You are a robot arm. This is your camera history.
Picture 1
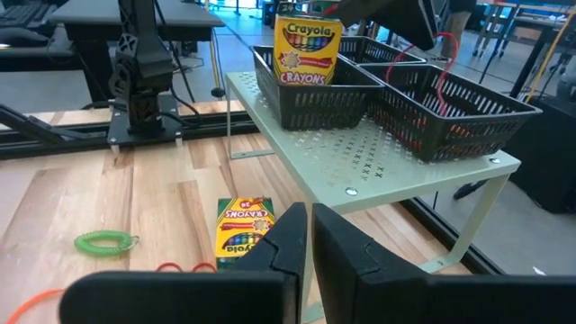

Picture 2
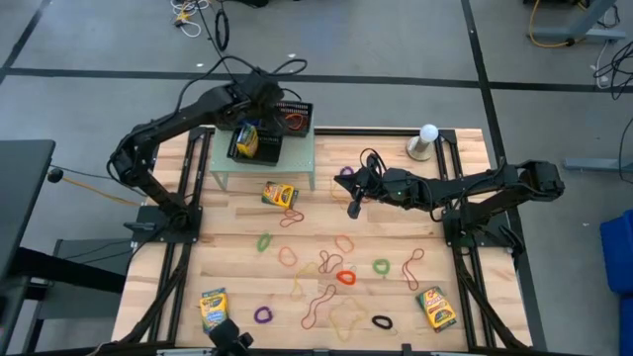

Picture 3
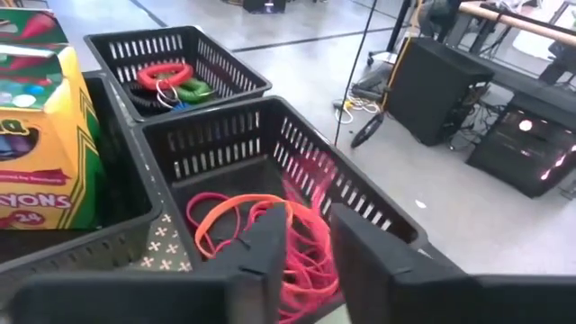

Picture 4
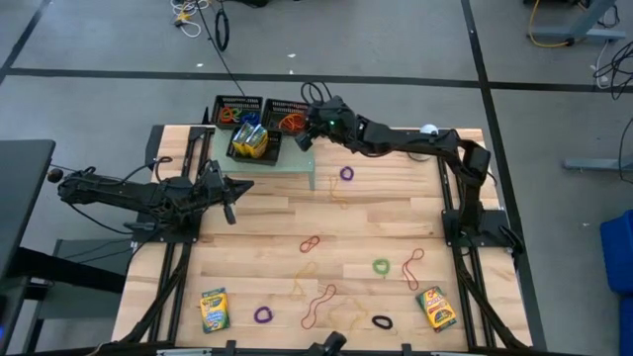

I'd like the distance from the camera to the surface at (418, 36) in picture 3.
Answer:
209.7 cm.
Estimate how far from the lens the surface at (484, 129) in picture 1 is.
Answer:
25.2 cm.
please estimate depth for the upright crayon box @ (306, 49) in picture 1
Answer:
33.1 cm.
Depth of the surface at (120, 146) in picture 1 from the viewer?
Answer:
51.3 cm.
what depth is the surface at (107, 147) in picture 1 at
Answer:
51.7 cm.
